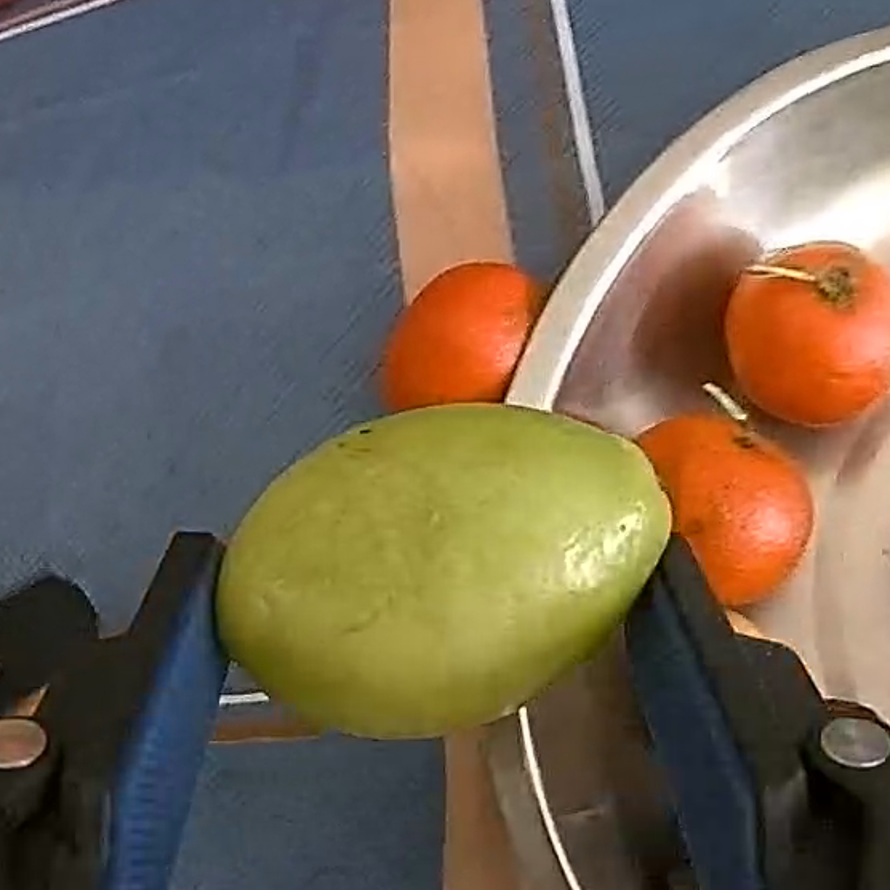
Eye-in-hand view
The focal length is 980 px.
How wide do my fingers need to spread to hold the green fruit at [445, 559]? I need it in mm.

48

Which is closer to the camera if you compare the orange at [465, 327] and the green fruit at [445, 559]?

green fruit

